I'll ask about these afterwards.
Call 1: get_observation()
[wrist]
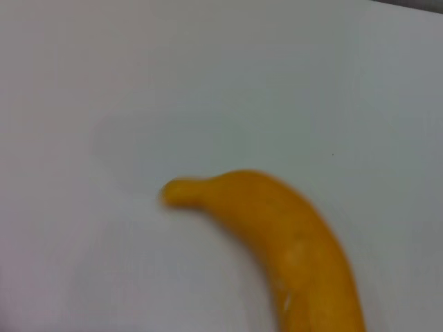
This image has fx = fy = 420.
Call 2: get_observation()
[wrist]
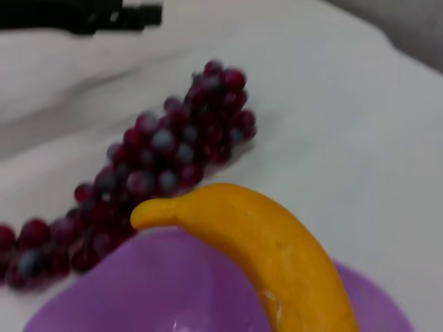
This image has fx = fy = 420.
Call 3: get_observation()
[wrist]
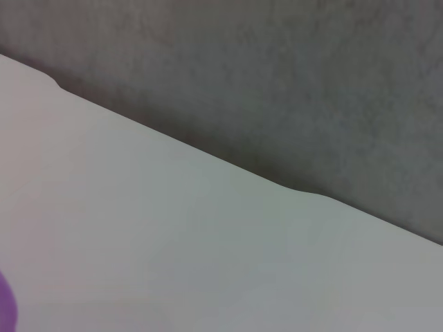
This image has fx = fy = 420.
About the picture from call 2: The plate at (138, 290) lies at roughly 26.3 centimetres from the camera.
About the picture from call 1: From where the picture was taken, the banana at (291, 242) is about 21.7 centimetres away.
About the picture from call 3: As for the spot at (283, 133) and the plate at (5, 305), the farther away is the spot at (283, 133).
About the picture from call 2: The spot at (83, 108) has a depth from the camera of 42.4 centimetres.
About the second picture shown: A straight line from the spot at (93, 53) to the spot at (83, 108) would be 10.0 centimetres long.
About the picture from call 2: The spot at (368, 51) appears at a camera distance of 51.0 centimetres.
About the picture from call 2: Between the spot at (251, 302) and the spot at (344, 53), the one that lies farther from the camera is the spot at (344, 53).
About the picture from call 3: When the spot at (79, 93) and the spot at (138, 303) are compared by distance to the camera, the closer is the spot at (138, 303).
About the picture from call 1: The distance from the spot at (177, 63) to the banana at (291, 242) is 19.3 centimetres.
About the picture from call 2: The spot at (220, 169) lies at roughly 37.4 centimetres from the camera.
